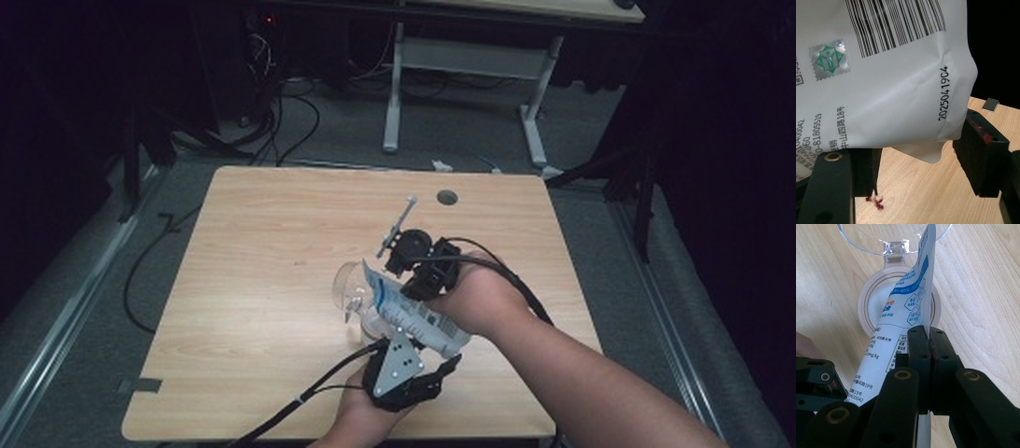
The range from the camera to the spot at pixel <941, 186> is 23.4 cm.
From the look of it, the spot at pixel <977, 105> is 38.3 cm from the camera.
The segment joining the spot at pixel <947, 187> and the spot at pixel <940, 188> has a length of 0.9 cm.
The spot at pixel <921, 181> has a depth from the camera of 23.9 cm.
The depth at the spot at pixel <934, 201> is 21.8 cm.
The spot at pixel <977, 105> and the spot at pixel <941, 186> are 20.0 cm apart.
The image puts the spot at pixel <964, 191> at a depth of 22.9 cm.
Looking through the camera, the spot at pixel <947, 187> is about 23.4 cm away.
